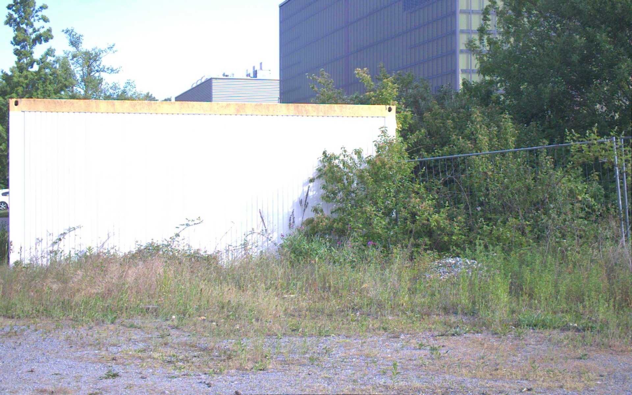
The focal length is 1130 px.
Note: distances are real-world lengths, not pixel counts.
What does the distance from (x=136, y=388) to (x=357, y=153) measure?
32.9ft

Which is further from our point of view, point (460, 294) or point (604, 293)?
point (460, 294)

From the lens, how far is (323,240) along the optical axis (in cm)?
1789

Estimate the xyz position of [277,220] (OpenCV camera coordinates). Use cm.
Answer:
(-57, 42, 1780)

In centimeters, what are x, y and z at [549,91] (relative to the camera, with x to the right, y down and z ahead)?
(412, -177, 1966)

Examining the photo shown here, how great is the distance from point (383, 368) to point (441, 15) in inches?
1098

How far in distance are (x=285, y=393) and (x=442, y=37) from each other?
94.3ft

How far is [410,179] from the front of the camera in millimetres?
17848

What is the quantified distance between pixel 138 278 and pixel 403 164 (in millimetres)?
5235

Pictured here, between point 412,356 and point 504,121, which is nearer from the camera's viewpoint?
point 412,356

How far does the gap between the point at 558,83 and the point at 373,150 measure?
12.7 feet

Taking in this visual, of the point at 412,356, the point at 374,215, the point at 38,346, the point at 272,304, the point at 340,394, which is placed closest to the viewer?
the point at 340,394

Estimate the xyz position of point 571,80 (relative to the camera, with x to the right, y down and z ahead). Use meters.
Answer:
(4.45, -1.94, 19.43)

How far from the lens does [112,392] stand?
8.17 m

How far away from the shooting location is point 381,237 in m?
17.6

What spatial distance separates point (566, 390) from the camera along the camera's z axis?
8.30 m

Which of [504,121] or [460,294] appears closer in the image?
[460,294]

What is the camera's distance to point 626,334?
420 inches

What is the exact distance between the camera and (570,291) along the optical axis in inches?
507

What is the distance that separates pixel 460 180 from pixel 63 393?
1216cm

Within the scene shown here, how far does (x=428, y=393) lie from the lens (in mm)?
8157

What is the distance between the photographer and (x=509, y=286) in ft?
42.1

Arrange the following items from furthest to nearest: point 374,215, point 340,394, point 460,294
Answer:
point 374,215 → point 460,294 → point 340,394
